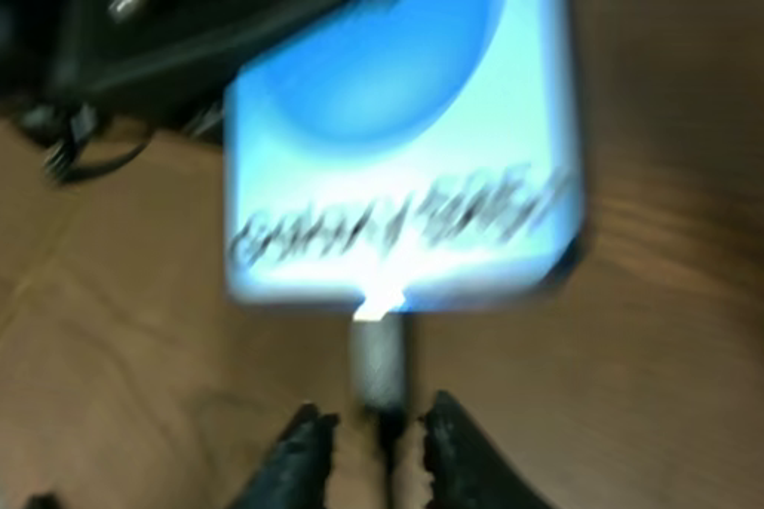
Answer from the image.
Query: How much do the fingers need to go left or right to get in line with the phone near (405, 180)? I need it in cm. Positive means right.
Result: 0.9
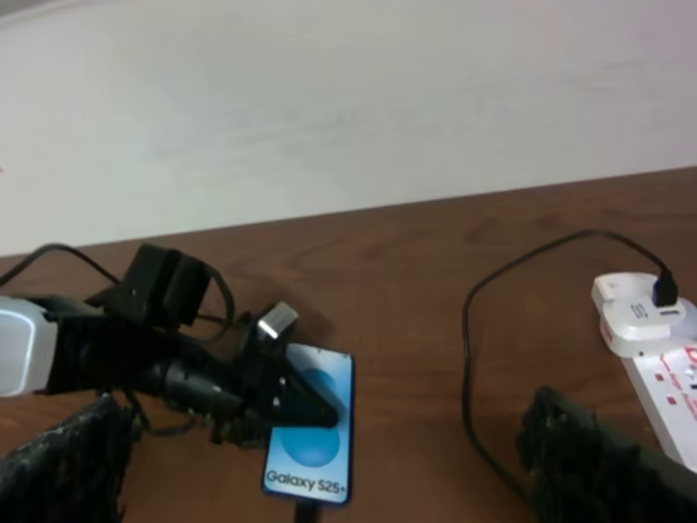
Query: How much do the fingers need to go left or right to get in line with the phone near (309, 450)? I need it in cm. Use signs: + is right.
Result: -0.5
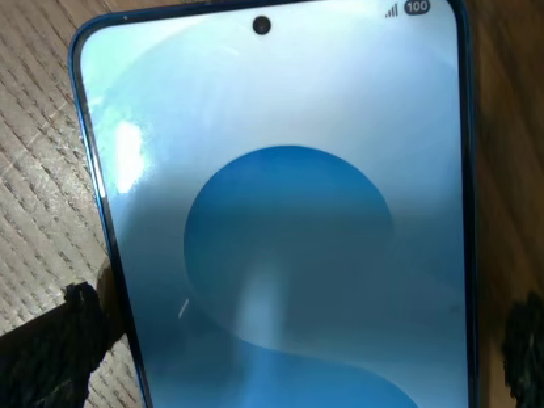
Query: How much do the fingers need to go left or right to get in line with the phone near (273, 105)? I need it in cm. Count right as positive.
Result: -0.5
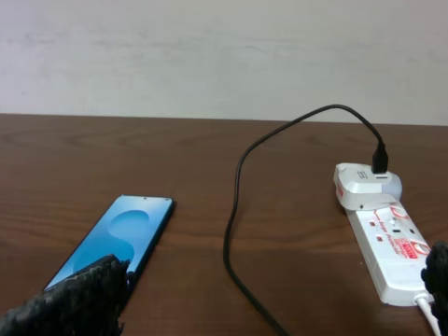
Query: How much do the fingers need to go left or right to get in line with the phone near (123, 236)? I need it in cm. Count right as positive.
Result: -14.8
